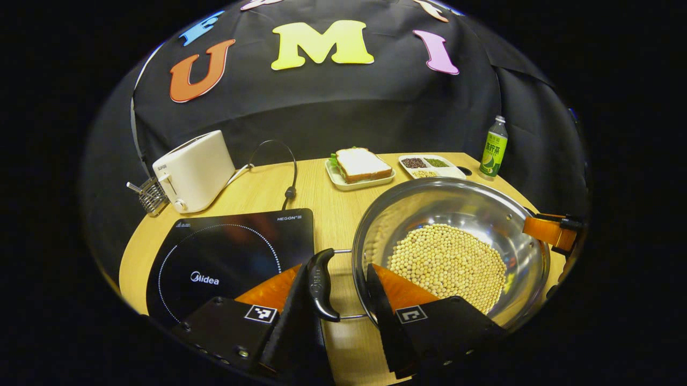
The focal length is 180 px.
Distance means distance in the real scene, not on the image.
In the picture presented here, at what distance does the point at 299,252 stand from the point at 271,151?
486mm

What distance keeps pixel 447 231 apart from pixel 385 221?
0.357 ft

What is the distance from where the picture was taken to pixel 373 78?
0.450 metres

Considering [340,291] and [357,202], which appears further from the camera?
[357,202]

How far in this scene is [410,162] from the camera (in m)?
0.395

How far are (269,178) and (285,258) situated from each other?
0.302m

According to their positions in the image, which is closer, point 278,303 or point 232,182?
point 278,303

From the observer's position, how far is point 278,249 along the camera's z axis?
175 mm

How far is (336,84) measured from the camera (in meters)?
0.456

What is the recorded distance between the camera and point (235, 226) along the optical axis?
203 mm

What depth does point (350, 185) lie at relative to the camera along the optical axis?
32.7cm

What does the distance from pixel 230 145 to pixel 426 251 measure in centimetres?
66.6

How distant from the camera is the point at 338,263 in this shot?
0.643 feet

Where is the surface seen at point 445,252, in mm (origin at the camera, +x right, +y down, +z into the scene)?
(142, 88, 192)

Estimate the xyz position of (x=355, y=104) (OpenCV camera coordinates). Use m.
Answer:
(0.043, -0.350, 0.503)

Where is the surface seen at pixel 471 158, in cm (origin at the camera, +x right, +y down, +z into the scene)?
(44.3, -14.5, 45.4)

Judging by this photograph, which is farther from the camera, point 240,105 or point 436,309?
point 240,105

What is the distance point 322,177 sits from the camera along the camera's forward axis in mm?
396

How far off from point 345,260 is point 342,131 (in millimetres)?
496

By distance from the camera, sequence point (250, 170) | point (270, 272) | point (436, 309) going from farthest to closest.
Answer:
point (250, 170) > point (270, 272) > point (436, 309)

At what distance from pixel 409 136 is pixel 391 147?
0.085 m

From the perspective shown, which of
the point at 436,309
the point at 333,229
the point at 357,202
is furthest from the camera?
the point at 357,202

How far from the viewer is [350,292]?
160 millimetres
